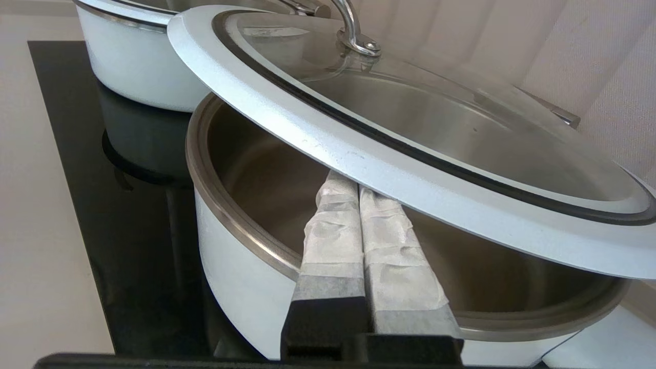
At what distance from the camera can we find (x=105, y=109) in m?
0.423

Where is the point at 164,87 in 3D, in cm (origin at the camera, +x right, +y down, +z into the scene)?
(-20.7, -12.3, 41.1)

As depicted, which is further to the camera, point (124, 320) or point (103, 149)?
point (103, 149)

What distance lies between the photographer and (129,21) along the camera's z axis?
35.5 centimetres

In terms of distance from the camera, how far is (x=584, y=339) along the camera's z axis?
0.171m

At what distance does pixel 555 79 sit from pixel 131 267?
1.474 feet

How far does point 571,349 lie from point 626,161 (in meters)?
0.252

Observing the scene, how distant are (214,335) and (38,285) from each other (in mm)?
128

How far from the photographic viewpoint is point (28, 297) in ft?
0.717

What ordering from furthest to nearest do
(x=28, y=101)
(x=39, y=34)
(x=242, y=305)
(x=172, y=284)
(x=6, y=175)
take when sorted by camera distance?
(x=39, y=34), (x=28, y=101), (x=6, y=175), (x=172, y=284), (x=242, y=305)

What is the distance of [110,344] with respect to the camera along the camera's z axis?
207mm

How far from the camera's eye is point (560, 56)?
0.349 m

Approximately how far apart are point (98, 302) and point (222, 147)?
0.137 metres

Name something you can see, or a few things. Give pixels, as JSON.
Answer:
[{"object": "lid", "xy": [410, 192]}]

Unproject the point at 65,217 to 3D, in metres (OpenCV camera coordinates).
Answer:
(-0.226, 0.027, 0.280)

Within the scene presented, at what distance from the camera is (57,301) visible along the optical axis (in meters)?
0.220

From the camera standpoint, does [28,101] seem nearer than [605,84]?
No

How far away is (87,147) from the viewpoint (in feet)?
1.175
